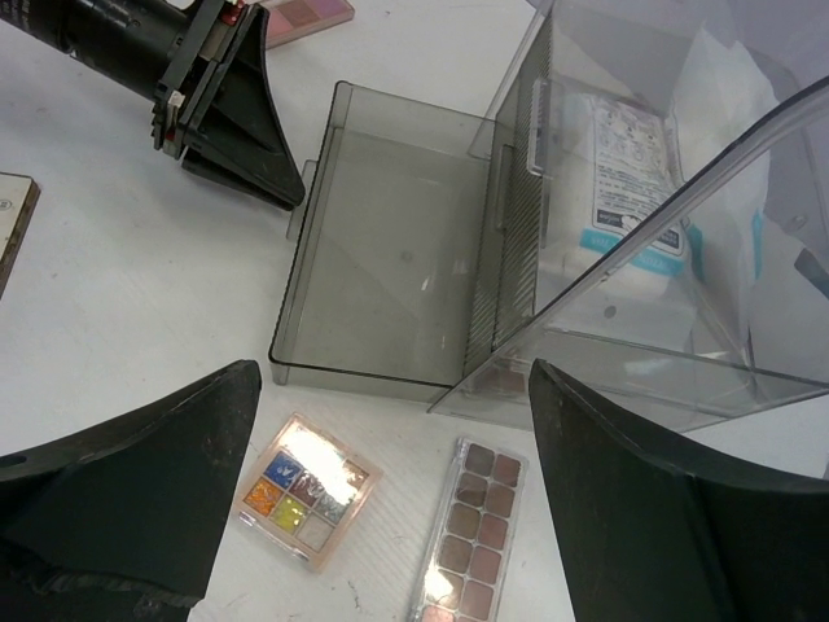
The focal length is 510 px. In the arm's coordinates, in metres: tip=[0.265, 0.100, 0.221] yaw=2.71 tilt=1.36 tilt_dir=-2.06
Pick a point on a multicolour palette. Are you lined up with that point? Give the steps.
Multicolour palette: at (307, 491)
Where the gripper would land if lowered vertically: (325, 481)
Gap right in the picture ≈ -0.010 m
Gap up in the picture ≈ -0.007 m
Picture right, in the arm's axes = (cos(yaw), sin(yaw)) = (cos(2.71), sin(2.71)) = (-0.908, 0.418)
Picture up, in the arm's axes = (-sin(yaw), cos(yaw)) = (-0.418, -0.908)
Move = gap right × picture right + gap up × picture up = -0.010 × (-0.908, 0.418) + (-0.007) × (-0.418, -0.908) = (0.012, 0.002) m
Goal = tip + move = (0.265, 0.100) + (0.012, 0.002) = (0.277, 0.102) m
Distance to move = √(0.012² + 0.002²) = 0.012 m
Lined up (within 0.02 m)? 0.012 < 0.02, so yes
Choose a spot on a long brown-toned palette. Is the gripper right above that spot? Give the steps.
Long brown-toned palette: at (473, 531)
Where the gripper would land if lowered vertically: (325, 481)
Gap right in the picture ≈ 0.099 m
Gap up in the picture ≈ -0.028 m
Picture right, in the arm's axes = (cos(yaw), sin(yaw)) = (cos(2.71), sin(2.71)) = (-0.908, 0.418)
Picture up, in the arm's axes = (-sin(yaw), cos(yaw)) = (-0.418, -0.908)
Move = gap right × picture right + gap up × picture up = 0.099 × (-0.908, 0.418) + (-0.028) × (-0.418, -0.908) = (-0.078, 0.067) m
Goal = tip + move = (0.265, 0.100) + (-0.078, 0.067) = (0.187, 0.167) m
Distance to move = √((-0.078)² + 0.067²) = 0.103 m
Lined up (within 0.02 m)? 0.103 ≥ 0.02, so no
